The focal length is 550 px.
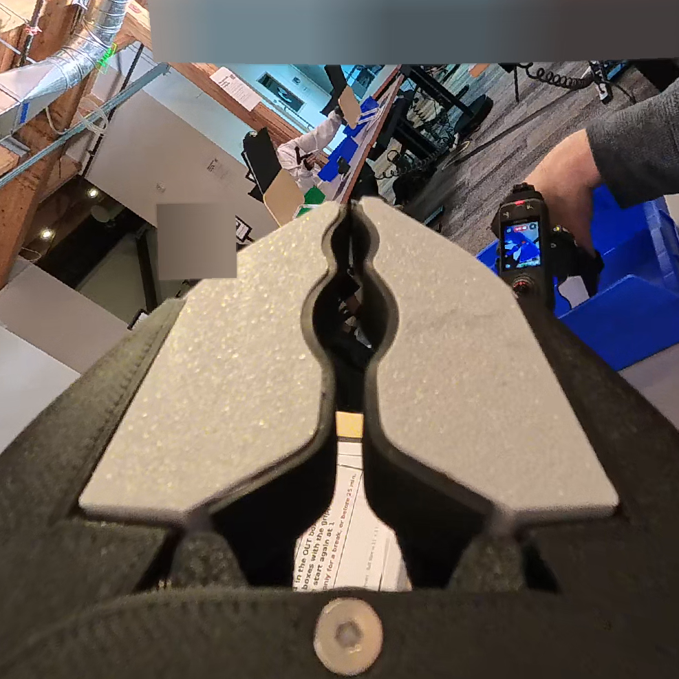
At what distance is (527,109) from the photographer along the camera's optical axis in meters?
3.337

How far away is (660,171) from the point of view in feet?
1.543

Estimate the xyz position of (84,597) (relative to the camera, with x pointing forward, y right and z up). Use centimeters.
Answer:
(6.1, -2.5, -2.4)

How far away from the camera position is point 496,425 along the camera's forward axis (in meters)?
0.075

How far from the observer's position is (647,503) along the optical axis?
0.066m

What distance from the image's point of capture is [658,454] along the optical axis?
0.071 metres

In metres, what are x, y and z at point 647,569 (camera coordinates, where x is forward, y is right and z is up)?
(0.061, 0.032, -0.023)

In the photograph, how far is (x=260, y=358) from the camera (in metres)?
0.084

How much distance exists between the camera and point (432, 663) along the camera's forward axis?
0.172 ft

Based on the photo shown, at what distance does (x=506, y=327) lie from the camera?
3.47 inches

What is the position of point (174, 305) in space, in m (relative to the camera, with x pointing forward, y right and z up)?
(0.094, -0.027, 0.007)

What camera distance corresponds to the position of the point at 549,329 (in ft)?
0.288
